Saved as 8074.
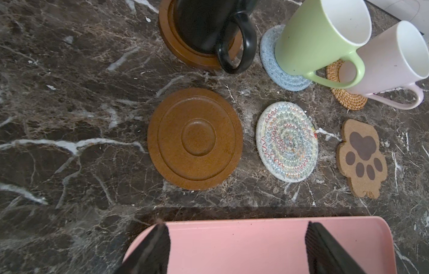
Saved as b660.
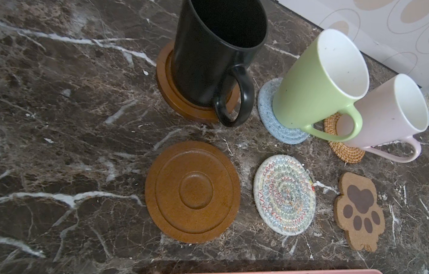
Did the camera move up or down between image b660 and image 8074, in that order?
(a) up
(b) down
(b)

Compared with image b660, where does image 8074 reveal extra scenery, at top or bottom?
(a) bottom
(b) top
(a)

